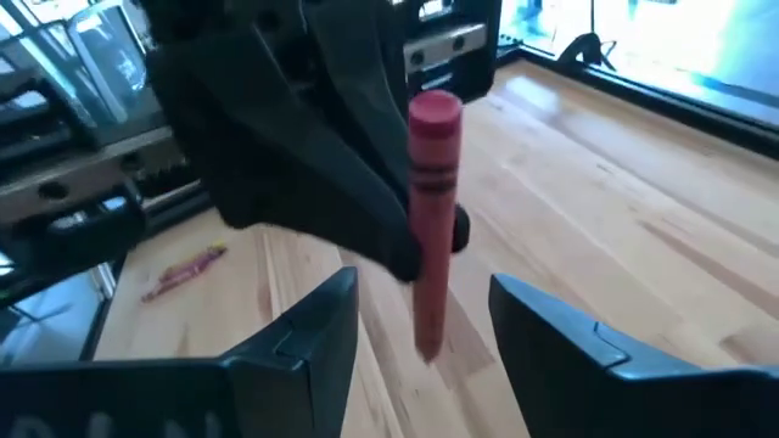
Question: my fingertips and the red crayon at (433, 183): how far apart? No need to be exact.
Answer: About 5 cm straight-line.

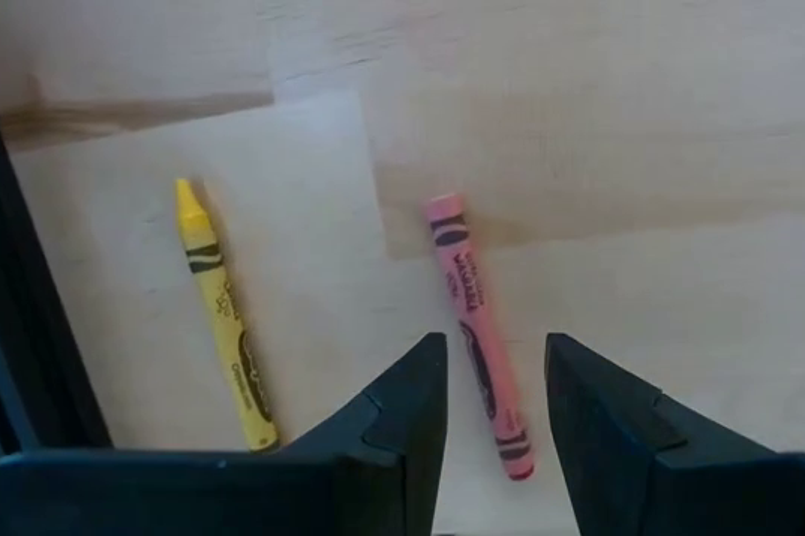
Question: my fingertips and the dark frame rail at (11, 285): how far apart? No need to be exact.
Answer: About 15 cm straight-line.

